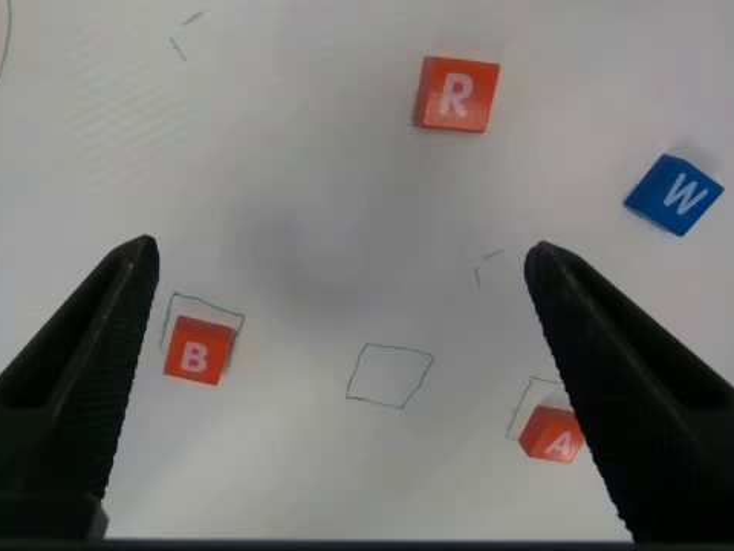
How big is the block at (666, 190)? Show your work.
Actual size ≈ 3.2 cm
Edge pixels: (646, 174), (699, 216)
Size in pixels = √((699 - 646)² + (216 - 174)²) = 68 px
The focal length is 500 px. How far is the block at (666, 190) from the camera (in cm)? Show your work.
Distance = focal length × actual size / size in pixels = 500 × 3.2 / 68 = 23.5 cm
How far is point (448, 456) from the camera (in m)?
0.317
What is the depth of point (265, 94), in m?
0.220
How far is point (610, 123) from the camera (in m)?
0.236
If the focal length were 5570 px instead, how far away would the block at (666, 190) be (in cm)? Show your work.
Distance = focal length × actual size / size in pixels = 5570 × 3.2 / 68 = 262.1 cm
